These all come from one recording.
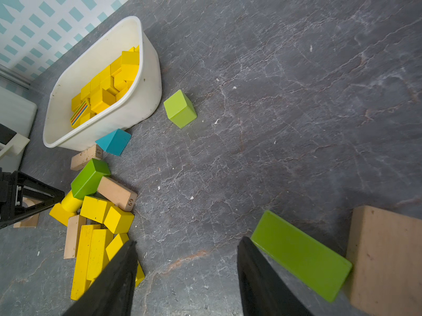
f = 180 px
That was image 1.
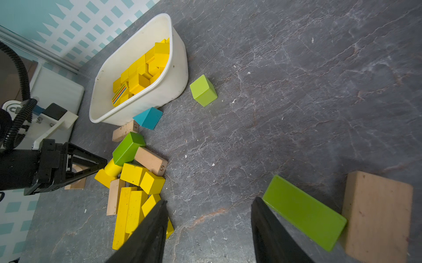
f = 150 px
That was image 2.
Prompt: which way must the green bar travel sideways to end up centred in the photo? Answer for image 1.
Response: Left.

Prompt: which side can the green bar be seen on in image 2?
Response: Right.

